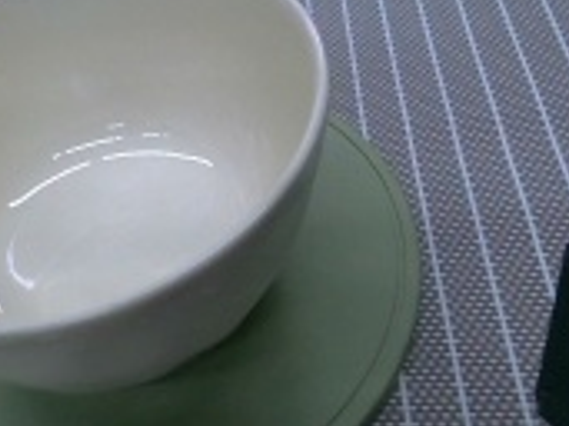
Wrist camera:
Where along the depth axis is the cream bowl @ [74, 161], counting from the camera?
~0.216 m
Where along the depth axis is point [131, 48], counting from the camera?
~0.207 m
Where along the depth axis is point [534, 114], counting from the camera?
~0.238 m
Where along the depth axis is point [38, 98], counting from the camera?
~0.209 m
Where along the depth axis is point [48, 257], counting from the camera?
~0.202 m
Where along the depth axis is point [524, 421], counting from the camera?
~0.178 m
